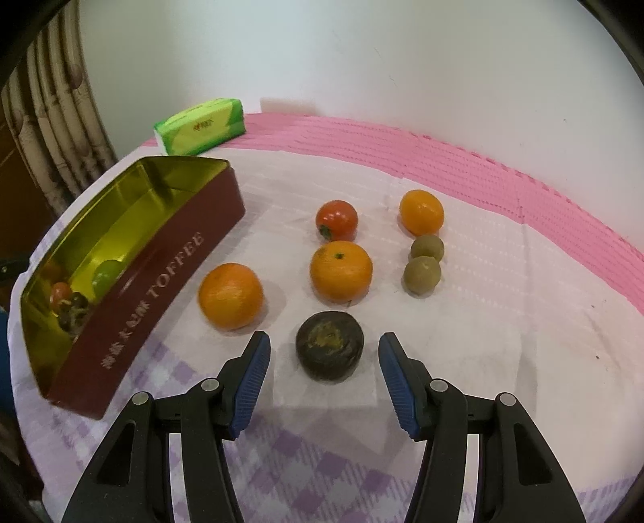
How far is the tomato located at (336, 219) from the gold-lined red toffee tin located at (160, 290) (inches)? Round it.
5in

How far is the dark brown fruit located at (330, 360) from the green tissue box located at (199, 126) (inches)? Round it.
14in

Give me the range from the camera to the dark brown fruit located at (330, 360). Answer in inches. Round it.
4in

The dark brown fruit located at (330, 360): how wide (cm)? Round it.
3cm

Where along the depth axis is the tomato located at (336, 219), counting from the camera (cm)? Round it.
17cm

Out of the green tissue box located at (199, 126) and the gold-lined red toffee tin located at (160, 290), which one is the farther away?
The green tissue box

